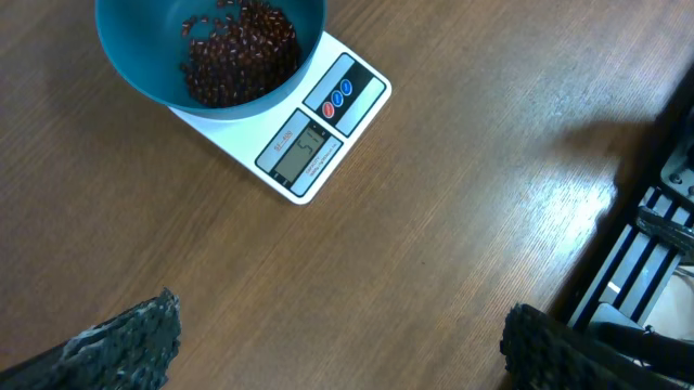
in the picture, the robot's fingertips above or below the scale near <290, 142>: below
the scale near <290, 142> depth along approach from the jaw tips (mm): 247
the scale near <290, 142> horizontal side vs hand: left
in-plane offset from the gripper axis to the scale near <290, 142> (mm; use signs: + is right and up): -54, -28
